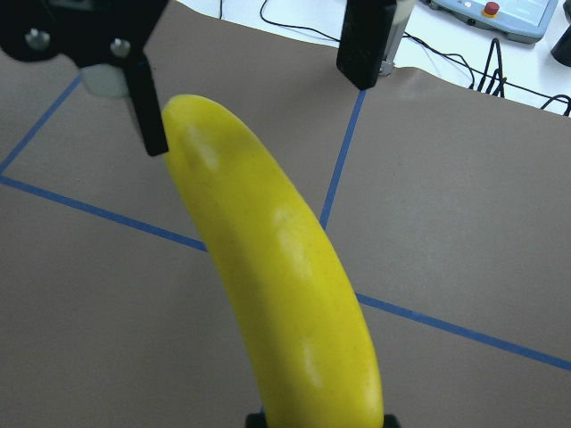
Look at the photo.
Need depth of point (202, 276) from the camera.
18.0 inches
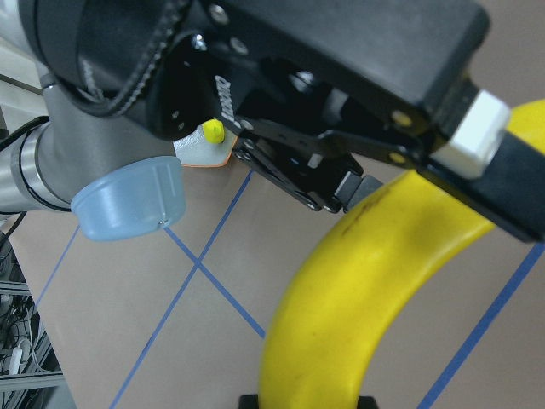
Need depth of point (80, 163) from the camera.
11.0 inches
